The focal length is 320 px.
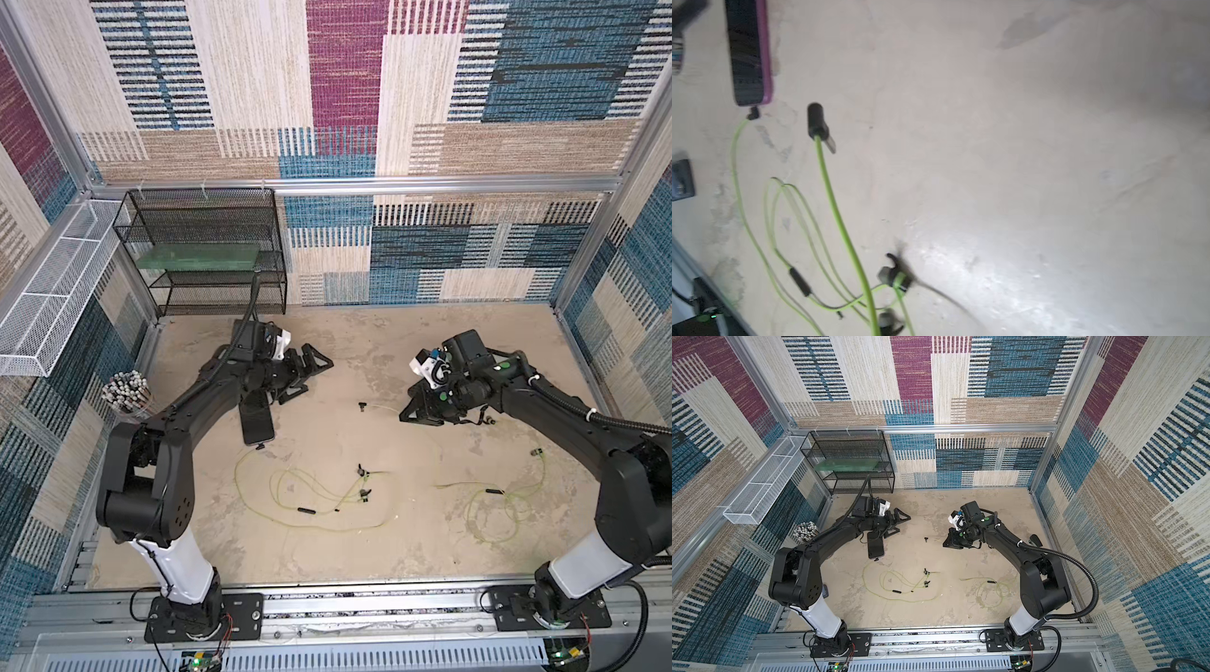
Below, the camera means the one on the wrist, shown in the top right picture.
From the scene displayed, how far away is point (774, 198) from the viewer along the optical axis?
33.5 centimetres

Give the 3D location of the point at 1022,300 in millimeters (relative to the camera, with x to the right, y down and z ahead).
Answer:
(49, 77, 207)

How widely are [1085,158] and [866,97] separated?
0.159m

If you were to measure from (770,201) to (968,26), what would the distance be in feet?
0.895

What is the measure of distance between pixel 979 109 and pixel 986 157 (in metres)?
0.028

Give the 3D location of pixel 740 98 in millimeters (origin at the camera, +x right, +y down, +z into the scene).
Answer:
(-229, -75, 338)

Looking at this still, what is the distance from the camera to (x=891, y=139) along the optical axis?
9.72 inches

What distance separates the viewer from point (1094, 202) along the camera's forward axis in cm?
18.5

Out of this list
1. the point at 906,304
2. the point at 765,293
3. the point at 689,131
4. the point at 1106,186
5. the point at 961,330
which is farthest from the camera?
the point at 689,131

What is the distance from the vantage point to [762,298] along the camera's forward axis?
369mm

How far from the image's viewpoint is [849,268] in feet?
0.927

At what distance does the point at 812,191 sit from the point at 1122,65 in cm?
25.4

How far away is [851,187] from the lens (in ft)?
0.894

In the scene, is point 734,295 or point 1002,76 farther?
point 734,295

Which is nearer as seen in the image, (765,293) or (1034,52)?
(1034,52)

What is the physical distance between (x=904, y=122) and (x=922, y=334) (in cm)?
15.4

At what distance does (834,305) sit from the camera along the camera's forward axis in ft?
0.978

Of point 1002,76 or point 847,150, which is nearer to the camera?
point 1002,76

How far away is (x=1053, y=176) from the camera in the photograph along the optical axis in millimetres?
194

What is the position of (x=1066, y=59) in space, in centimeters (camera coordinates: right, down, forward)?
(6.2, -5.1, 18.7)

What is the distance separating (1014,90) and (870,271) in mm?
175

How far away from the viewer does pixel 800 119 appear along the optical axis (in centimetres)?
30.2

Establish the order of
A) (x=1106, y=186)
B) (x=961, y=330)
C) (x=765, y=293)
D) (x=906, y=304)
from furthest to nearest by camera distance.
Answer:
1. (x=765, y=293)
2. (x=906, y=304)
3. (x=961, y=330)
4. (x=1106, y=186)
